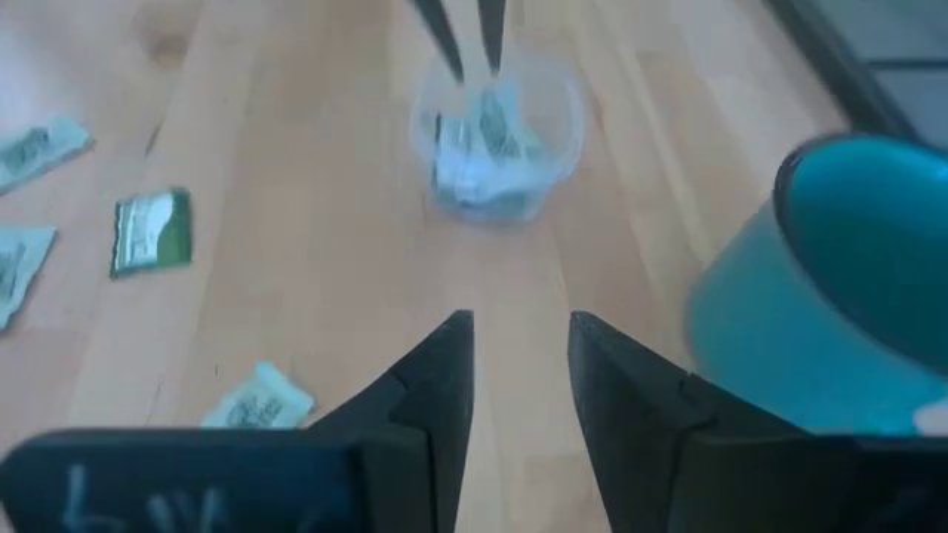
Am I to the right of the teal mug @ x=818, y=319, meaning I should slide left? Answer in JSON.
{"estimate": false}

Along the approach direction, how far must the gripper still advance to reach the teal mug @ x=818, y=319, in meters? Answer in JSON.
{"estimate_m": 0.055}

